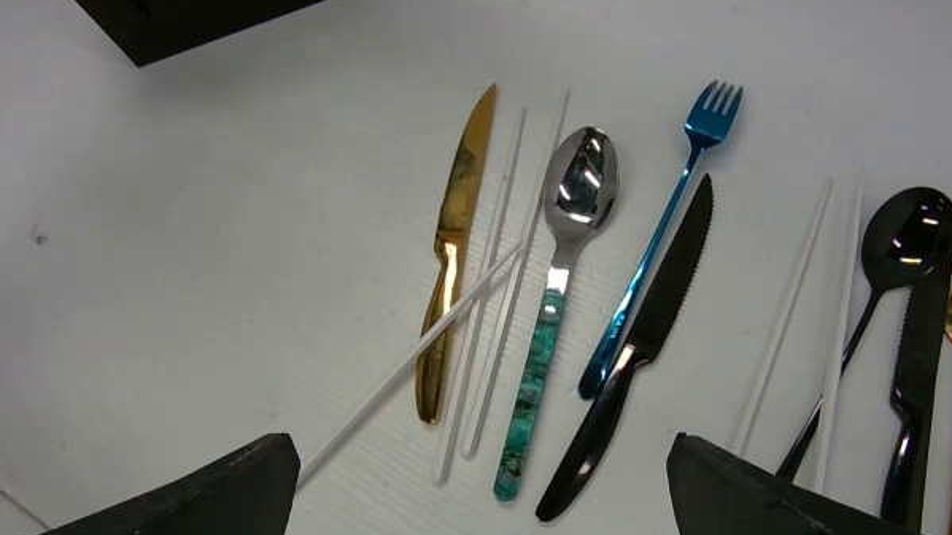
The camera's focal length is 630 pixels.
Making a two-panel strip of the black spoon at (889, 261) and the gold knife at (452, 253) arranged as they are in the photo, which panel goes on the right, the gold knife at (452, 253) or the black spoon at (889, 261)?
the black spoon
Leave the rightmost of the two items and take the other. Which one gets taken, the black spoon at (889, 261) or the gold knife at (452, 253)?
the gold knife
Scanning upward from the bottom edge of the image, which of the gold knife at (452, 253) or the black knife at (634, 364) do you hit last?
the gold knife
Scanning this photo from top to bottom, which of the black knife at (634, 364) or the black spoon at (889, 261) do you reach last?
the black knife
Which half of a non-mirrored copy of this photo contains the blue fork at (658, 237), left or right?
right
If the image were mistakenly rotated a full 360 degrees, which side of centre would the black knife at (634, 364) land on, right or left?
right
